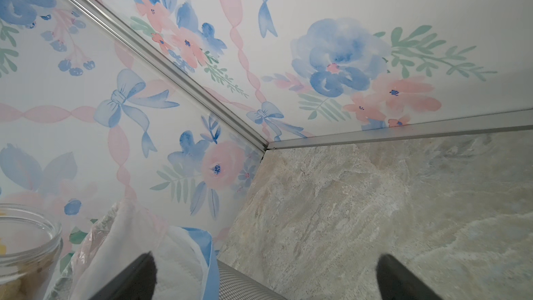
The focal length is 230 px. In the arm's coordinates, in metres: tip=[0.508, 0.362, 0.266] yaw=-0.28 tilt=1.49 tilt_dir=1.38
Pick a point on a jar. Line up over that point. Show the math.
Jar: pixel (0, 283)
Going straight down, the gripper lands: below the picture
Error right in the picture ≈ -0.223 m
Error up in the picture ≈ 0.038 m
Picture right, in the arm's axes = (cos(yaw), sin(yaw)) = (cos(-0.28), sin(-0.28)) = (0.961, -0.276)
Picture up, in the arm's axes = (-sin(yaw), cos(yaw)) = (0.276, 0.961)
Move = error right × picture right + error up × picture up = -0.223 × (0.961, -0.276) + 0.038 × (0.276, 0.961) = (-0.204, 0.098) m
Goal = tip + move = (0.508, 0.362) + (-0.204, 0.098) = (0.304, 0.460) m
Length of the move = √((-0.204)² + 0.098²) = 0.226 m
Lined up before the move (within 0.02 m)? 0.226 ≥ 0.02, so no
